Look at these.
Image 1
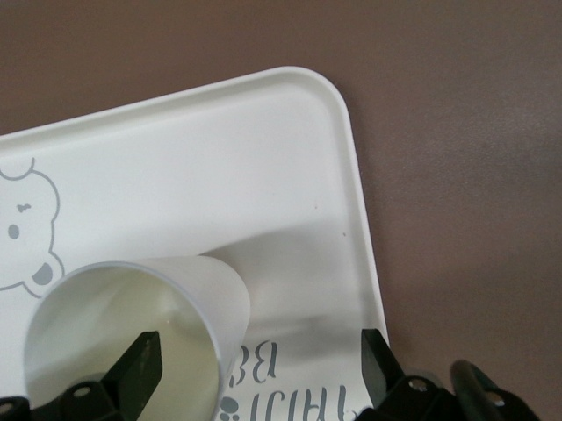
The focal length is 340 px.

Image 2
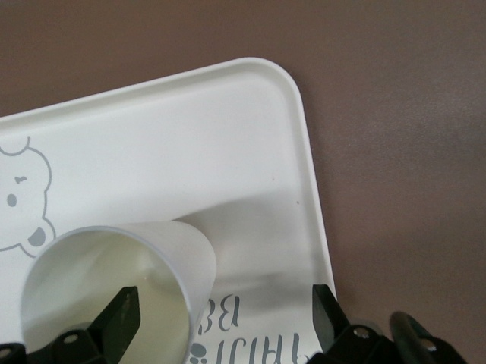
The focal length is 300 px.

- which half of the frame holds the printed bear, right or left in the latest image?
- left
